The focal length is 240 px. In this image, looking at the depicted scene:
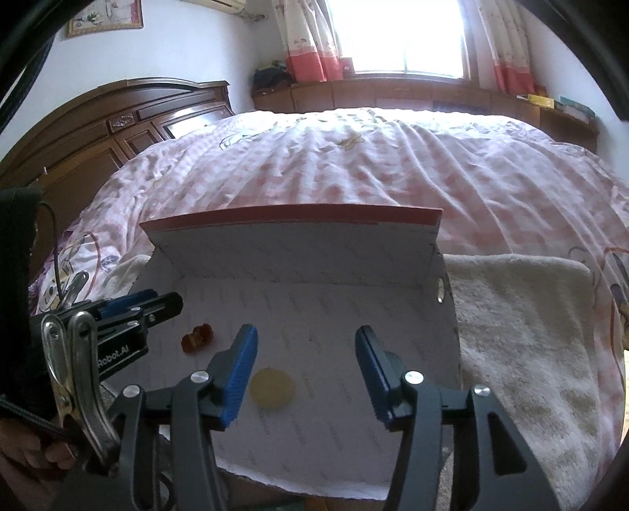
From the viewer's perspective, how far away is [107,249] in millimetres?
411

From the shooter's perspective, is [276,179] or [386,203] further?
[276,179]

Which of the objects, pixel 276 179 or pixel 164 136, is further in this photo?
pixel 164 136

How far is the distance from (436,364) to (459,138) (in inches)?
16.98

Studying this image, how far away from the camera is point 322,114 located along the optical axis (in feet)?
3.36

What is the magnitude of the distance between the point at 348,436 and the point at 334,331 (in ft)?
0.28

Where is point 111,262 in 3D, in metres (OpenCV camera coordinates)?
(-0.424, -0.014, 0.405)

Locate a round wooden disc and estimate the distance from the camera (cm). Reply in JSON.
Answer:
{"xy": [273, 389], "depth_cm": 15.4}

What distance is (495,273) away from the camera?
0.18 meters

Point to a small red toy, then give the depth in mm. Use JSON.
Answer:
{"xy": [197, 338], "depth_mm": 194}

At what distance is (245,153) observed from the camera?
50.9 centimetres

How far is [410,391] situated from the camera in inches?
2.70

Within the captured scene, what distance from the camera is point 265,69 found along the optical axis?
1.76 m

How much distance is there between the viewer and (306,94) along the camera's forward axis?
177.9cm

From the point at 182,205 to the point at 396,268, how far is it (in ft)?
1.26

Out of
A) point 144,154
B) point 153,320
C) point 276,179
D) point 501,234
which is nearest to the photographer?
point 153,320

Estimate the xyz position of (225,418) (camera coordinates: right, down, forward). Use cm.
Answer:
(-2.6, 4.9, 6.5)

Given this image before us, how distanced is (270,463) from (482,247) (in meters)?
0.28

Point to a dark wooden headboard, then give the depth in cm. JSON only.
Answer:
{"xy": [118, 130], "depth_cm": 76.2}

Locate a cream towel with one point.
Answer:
(523, 338)

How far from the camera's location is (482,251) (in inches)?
8.05
